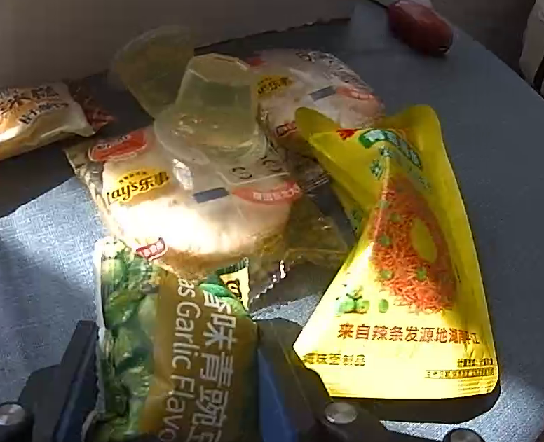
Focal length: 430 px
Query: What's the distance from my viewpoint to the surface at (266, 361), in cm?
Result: It's about 9.8 cm away.
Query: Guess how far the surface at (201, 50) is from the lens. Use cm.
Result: It's about 24.1 cm away.
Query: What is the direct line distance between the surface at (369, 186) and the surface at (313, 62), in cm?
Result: I get 10.4 cm.
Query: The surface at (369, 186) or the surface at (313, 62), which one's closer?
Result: The surface at (369, 186) is nearer.
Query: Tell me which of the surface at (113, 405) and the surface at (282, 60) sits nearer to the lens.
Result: The surface at (113, 405) is the nearer one.
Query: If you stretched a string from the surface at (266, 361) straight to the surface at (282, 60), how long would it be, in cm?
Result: Roughly 16.4 cm.
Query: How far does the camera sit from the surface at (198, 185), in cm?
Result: Estimated at 14.9 cm.
